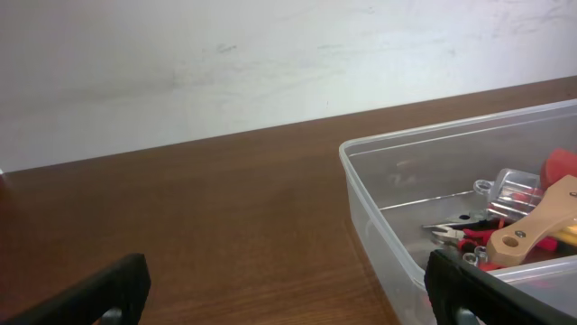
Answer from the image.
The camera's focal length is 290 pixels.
* **L/R of the container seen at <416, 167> w.r.t. gripper:** right
* **the wooden handle seen at <514, 239> side relative to gripper (left/right):** right
* **the container along-axis offset from the fingertips (centimeters):** 23.0
* **TCP approach distance the wooden handle seen at <514, 239> (centimeters):** 11.9
